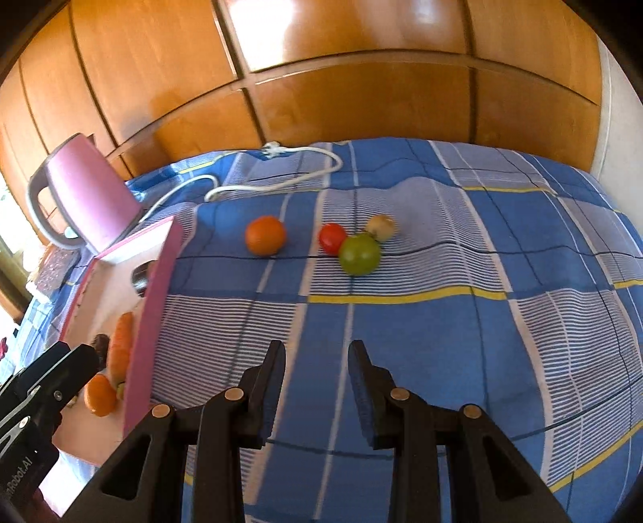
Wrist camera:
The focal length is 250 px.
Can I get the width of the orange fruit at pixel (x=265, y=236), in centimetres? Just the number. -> 3.8
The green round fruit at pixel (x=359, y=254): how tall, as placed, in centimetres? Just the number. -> 2.5
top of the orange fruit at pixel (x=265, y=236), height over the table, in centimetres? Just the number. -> 2.9
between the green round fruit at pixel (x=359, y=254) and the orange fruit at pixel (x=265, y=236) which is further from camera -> orange fruit
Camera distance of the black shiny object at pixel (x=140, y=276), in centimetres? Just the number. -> 20.7
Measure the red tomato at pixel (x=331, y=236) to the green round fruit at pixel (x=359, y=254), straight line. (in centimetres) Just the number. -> 3.7
